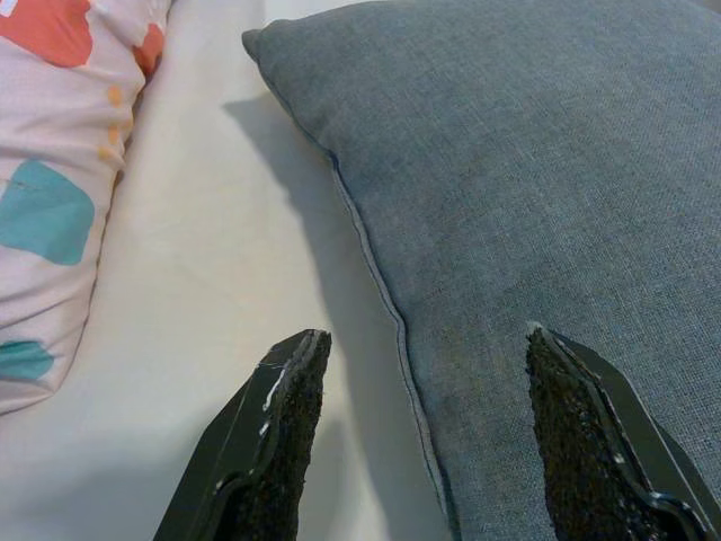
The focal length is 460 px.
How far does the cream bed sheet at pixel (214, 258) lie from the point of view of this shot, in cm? Roughly 27.5 cm.
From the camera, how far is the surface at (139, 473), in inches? Roughly 8.3 in.
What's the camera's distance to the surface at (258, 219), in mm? Roughly 290 mm.
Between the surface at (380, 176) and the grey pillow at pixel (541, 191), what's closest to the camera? The grey pillow at pixel (541, 191).
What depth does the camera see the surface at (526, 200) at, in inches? Roughly 6.6 in.
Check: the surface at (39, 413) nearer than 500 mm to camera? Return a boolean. True
